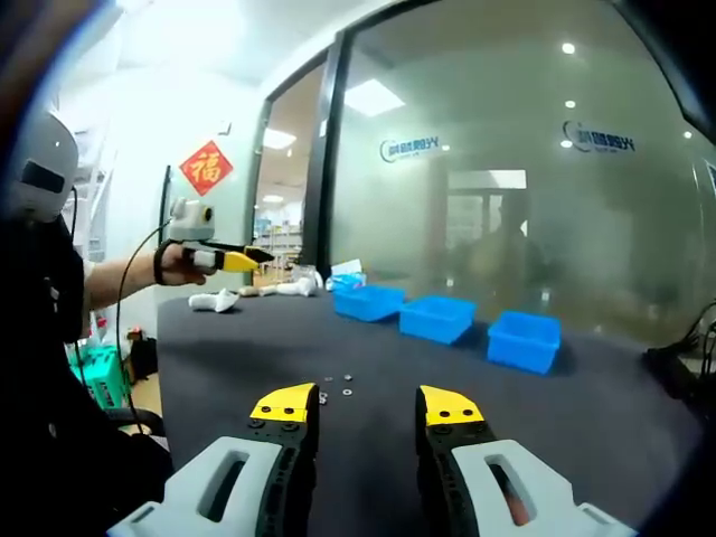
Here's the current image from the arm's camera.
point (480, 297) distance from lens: 24.5 in
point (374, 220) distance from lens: 34.0 in
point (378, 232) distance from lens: 33.5 in
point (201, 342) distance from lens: 12.6 in
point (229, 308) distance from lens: 21.1 in
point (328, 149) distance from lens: 38.0 in
